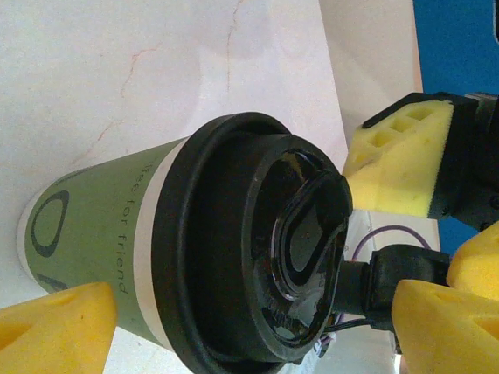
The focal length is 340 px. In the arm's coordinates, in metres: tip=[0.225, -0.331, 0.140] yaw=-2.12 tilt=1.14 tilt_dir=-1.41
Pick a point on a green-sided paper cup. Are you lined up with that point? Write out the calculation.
Green-sided paper cup: at (99, 225)
Spot straight below the gripper: (39, 277)
Error right in the picture ≈ -0.018 m (measured in the arm's xy plane; from this camera angle, the point appears right of the landing spot)
Error up in the picture ≈ 0.021 m
Picture right, in the arm's axes = (cos(yaw), sin(yaw)) = (cos(-2.12), sin(-2.12)) = (-0.522, -0.853)
Picture up, in the arm's axes = (-sin(yaw), cos(yaw)) = (0.853, -0.522)
Move = error right * picture right + error up * picture up = -0.018 * (-0.522, -0.853) + 0.021 * (0.853, -0.522) = (0.027, 0.004) m
Target = tip + move = (0.225, -0.331) + (0.027, 0.004) = (0.252, -0.327) m
Length of the move = sqrt(0.027^2 + 0.004^2) = 0.027 m
Lined up (within 0.02 m)? 0.027 >= 0.02, so no
